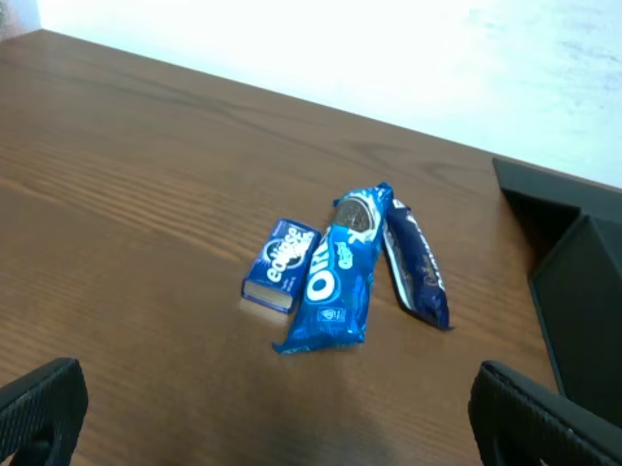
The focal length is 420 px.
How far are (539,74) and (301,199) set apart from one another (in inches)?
15.18

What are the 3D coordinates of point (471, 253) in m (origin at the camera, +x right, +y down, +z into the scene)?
(0.149, 0.019, 0.410)

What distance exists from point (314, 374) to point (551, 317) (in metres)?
0.20

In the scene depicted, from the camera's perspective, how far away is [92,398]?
225mm

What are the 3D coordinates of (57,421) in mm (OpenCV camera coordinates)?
(-51, 38, 80)

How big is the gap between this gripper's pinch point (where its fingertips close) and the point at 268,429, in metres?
0.16

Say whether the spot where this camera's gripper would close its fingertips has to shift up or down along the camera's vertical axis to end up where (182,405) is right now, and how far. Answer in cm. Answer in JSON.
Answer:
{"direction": "down", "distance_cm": 6.5}

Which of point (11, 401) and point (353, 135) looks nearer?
point (11, 401)

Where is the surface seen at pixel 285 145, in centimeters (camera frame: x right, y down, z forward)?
(-3.1, -10.2, 49.1)

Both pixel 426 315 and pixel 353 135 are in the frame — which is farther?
pixel 353 135

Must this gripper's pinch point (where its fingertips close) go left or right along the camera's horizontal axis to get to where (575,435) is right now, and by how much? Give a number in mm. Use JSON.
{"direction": "right", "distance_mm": 49}

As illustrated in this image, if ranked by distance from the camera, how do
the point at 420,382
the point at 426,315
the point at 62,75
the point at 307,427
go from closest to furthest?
the point at 307,427, the point at 420,382, the point at 426,315, the point at 62,75

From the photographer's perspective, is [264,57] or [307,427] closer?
[307,427]

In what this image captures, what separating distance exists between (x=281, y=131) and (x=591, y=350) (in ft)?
1.23

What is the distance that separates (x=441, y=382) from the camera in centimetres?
28.9

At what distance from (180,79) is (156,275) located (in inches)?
14.60

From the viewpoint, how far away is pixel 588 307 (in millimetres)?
306

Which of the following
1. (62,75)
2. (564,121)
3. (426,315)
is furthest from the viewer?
(564,121)

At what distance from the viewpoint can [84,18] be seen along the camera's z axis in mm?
623

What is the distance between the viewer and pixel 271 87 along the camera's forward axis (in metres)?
0.64

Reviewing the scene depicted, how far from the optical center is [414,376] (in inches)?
11.33

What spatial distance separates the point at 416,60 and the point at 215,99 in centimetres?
27.7

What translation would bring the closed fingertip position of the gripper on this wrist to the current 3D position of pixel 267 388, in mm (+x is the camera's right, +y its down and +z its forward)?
(-18, 62, 161)

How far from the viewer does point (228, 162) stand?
438 millimetres

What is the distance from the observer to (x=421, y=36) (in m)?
0.57

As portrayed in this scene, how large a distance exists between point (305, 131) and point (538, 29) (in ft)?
1.03

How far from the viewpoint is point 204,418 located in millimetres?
233
